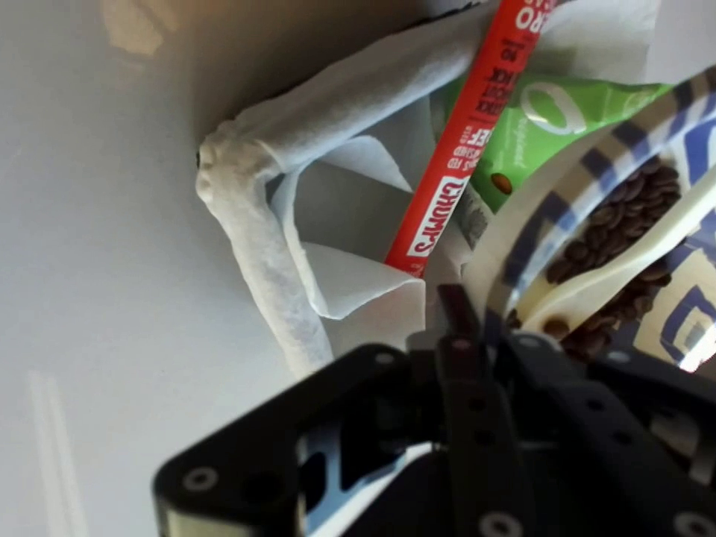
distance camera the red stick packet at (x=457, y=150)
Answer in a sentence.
I'd estimate 23.6 cm.
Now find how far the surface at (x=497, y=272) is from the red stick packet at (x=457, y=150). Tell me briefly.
Around 10.6 cm.
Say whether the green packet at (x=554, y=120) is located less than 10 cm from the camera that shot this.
Nope.
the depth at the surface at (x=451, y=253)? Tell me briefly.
Estimated at 28.8 cm.
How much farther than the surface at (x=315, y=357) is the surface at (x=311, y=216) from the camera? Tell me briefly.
Close to 5.3 cm.
